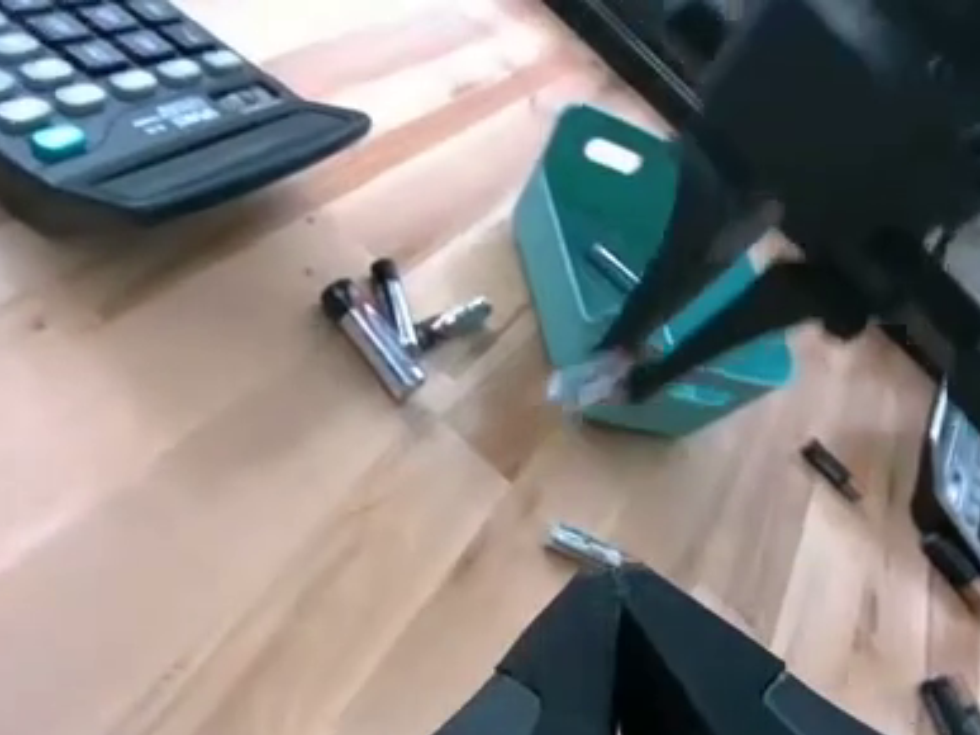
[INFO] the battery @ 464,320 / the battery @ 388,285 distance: 0.04 m
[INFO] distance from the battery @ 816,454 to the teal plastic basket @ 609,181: 0.18 m
